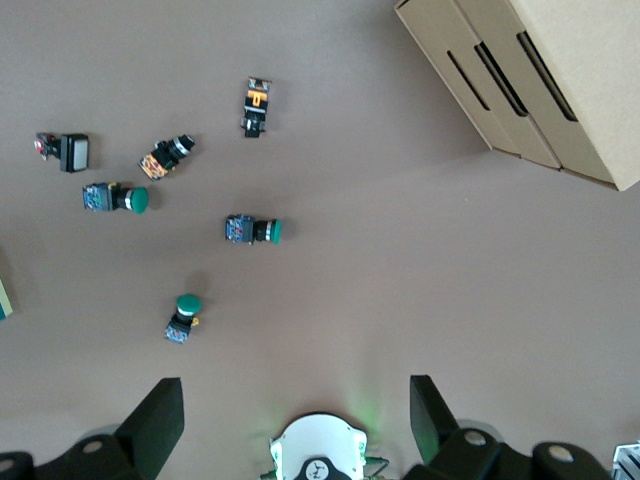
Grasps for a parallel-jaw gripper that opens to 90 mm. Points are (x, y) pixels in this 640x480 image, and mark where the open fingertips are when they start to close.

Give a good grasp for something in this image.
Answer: [[165, 310], [204, 328]]

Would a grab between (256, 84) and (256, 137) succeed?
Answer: No

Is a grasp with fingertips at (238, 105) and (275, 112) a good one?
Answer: Yes

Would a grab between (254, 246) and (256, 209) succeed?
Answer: Yes

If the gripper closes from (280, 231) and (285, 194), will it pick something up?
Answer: No

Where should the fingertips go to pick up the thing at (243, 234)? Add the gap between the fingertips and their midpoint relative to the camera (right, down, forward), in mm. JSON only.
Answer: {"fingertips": [[245, 201], [260, 249]], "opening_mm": 80, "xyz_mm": [-104, -23, 584]}

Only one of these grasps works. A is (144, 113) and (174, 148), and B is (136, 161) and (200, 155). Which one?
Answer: B

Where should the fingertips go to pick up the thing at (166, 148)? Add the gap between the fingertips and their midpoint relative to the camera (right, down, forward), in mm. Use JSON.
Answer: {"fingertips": [[153, 137], [184, 169]], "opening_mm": 57, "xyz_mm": [-214, -123, 539]}

